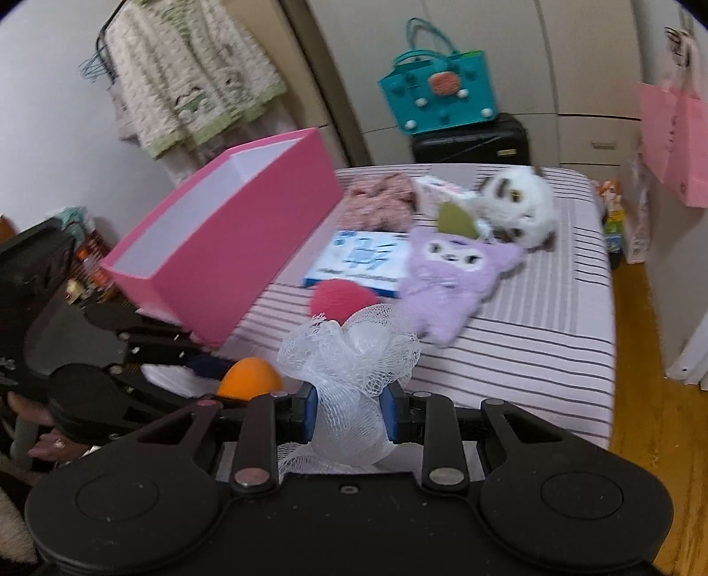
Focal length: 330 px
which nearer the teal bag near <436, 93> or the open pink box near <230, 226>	open pink box
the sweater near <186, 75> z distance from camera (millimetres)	763
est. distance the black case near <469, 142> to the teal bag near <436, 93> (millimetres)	165
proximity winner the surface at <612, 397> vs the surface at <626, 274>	surface at <612, 397>
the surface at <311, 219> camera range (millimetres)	405
